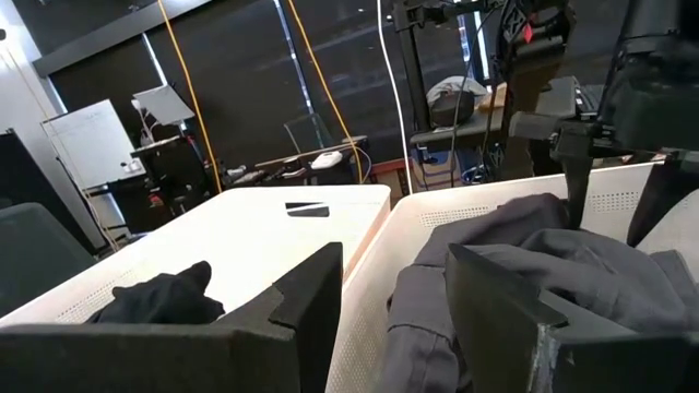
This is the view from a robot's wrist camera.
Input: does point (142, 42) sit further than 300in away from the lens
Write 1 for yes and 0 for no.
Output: 0
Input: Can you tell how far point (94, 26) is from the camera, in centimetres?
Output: 342.1
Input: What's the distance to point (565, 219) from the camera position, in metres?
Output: 0.305
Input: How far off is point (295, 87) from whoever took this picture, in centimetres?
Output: 323.1
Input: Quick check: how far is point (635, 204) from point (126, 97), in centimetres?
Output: 426.1
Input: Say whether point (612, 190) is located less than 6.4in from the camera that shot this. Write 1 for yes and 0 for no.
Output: 0
